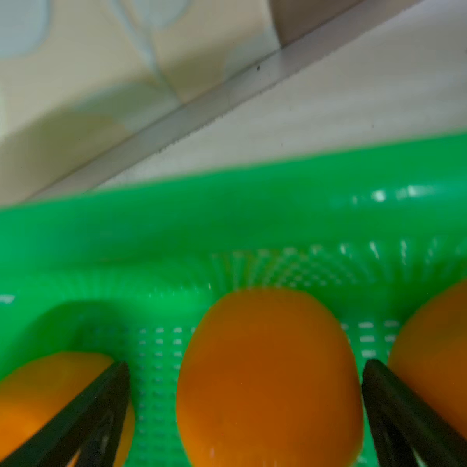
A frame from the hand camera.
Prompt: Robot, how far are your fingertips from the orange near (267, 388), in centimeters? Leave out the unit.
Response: 1.2

